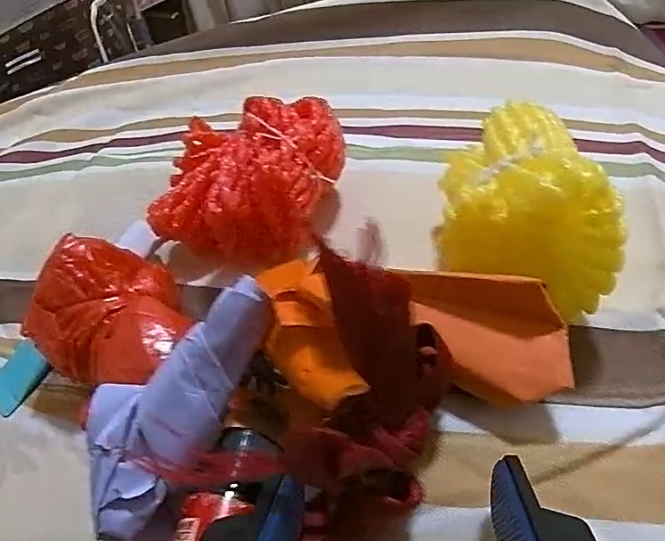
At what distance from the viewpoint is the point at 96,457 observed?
12.2cm

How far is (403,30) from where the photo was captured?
14.13 inches

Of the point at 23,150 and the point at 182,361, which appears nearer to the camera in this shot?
the point at 182,361

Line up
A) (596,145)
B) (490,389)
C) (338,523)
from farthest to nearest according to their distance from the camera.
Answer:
1. (596,145)
2. (490,389)
3. (338,523)

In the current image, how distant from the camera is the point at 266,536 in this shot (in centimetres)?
8.8

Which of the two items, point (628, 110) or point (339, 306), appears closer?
point (339, 306)

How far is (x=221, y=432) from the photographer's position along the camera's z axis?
0.414 feet

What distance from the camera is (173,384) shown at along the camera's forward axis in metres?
0.124

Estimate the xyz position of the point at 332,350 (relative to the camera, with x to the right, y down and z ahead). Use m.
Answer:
(0.000, 0.018, 0.124)

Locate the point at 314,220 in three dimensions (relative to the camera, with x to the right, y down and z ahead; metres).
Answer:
(-0.007, -0.020, 0.224)

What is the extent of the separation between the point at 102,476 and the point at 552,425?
119mm

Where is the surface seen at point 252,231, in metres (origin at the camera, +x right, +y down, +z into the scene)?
(-0.029, -0.014, 0.194)

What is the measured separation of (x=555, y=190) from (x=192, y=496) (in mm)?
118

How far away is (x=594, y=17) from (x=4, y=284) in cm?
38.8

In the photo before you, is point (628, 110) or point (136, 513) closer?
point (136, 513)

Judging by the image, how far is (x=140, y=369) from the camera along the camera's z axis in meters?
0.141

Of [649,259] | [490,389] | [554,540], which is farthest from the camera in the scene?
[649,259]

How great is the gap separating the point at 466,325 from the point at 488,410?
2.5 centimetres

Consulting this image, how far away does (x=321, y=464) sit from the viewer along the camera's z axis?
0.370ft

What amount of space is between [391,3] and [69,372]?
0.325m

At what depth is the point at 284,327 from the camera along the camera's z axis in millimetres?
127

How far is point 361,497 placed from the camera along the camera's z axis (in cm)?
11.5

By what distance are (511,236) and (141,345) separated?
0.106m
